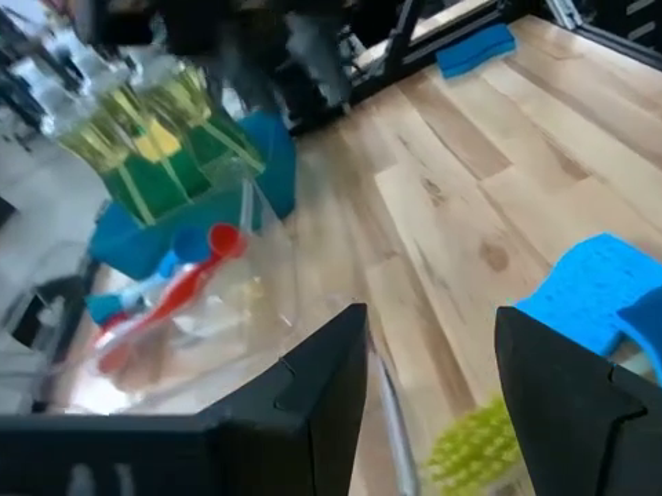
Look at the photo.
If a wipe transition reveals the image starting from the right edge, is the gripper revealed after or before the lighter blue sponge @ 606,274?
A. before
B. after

B.

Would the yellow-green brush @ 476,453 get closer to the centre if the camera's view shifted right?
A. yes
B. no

A.

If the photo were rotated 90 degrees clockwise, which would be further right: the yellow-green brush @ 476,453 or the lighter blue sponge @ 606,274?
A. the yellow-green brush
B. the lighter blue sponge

B.

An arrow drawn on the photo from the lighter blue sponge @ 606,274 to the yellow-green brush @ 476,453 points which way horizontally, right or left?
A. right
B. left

B.

